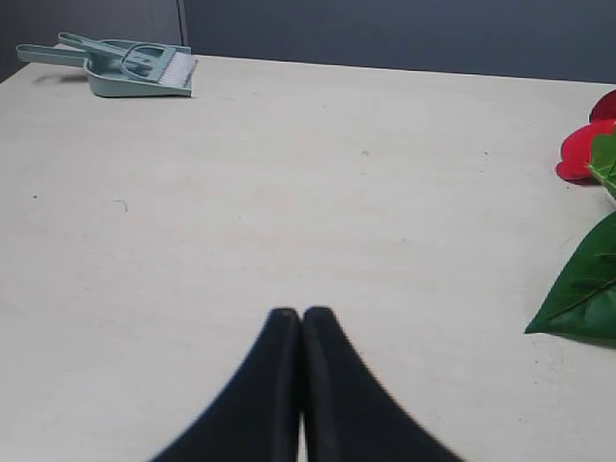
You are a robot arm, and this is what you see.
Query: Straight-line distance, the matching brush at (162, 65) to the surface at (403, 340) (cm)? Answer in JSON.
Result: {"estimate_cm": 40.1}
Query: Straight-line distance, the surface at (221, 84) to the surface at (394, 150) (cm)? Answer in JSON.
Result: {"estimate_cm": 21.0}
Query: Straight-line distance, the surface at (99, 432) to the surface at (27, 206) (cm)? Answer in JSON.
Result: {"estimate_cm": 20.6}
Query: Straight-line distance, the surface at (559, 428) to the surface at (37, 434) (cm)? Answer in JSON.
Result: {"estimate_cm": 25.5}
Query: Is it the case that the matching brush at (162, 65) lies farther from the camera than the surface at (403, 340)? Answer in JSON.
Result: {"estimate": true}
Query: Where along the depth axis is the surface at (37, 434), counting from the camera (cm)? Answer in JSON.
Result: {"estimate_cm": 28.2}
